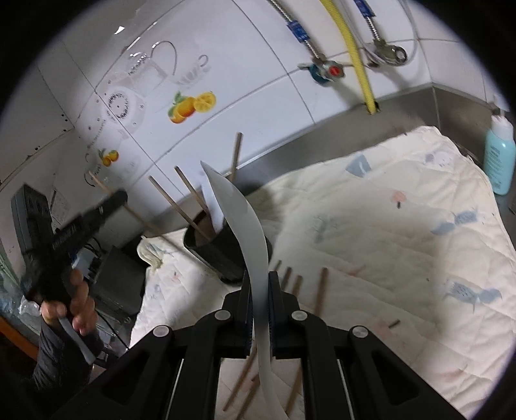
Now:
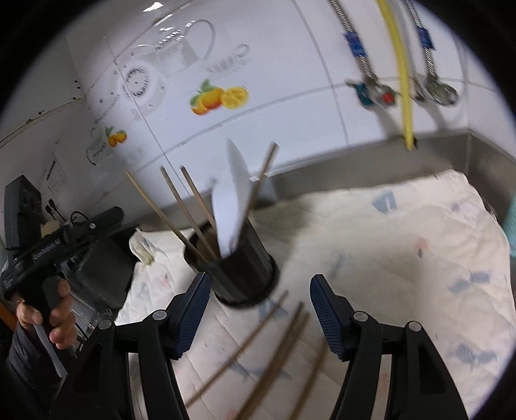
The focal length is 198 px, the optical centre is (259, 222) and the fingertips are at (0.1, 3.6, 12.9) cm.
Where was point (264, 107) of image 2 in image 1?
[233, 105]
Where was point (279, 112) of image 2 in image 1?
[246, 106]
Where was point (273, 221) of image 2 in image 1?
[261, 203]
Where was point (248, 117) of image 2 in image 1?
[220, 116]
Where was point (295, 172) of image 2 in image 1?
[270, 155]
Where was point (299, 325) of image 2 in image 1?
[291, 289]
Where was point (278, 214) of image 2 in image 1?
[263, 196]
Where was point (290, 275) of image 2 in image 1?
[281, 246]
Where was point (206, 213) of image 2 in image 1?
[202, 204]
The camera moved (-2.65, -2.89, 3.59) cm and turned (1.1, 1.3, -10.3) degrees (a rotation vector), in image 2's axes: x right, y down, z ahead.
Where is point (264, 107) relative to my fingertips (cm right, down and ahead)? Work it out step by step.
In image 1: (233, 105)
Lens distortion: too large to triangulate
Estimated depth ≈ 27.9 cm
Right of the camera ≈ 0.9 cm
Down from the camera ≈ -18.4 cm
From the fingertips = (right, down, depth) - fingertips = (0.9, -18.4, 27.9) - (0.1, 3.6, 12.9) = (0.8, -22.0, 15.0) cm
Between the fingers? no
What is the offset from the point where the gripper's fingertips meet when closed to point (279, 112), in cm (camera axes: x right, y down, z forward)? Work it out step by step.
In image 1: (246, 106)
Lens distortion: too large to triangulate
Estimated depth ≈ 28.2 cm
Right of the camera ≈ 3.3 cm
Down from the camera ≈ -17.8 cm
From the fingertips = (right, down, depth) - fingertips = (3.3, -17.8, 28.2) - (0.1, 3.6, 12.9) = (3.2, -21.4, 15.3) cm
Between the fingers? no
